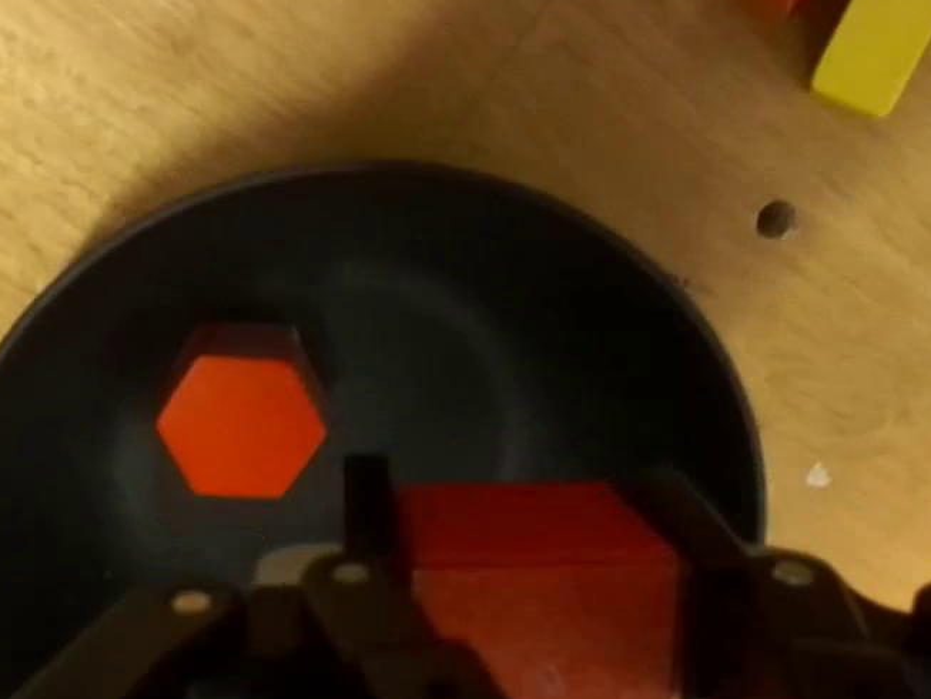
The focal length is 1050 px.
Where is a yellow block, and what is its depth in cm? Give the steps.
Location: (873, 53)
Edge pixels: (841, 21), (918, 59)
Span in the image = √((918 - 841)² + (59 - 21)²) = 86 px
True span ≈ 1.9 cm
Distance = focal length × true span / span in the image = 1050 × 1.9 / 86 = 23.2 cm
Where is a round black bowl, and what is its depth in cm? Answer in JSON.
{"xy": [518, 357], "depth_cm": 26.4}
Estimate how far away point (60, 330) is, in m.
0.207
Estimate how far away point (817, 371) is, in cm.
27.9
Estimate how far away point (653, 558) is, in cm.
14.1
